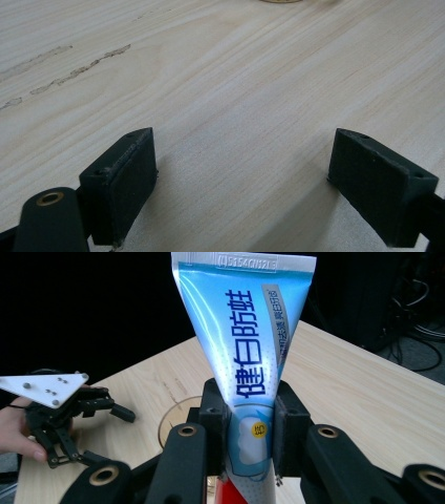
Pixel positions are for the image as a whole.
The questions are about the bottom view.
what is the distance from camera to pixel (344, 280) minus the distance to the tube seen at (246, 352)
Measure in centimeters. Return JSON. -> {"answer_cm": 110}
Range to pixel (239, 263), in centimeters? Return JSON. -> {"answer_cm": 9}
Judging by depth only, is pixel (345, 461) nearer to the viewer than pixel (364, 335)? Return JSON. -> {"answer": true}
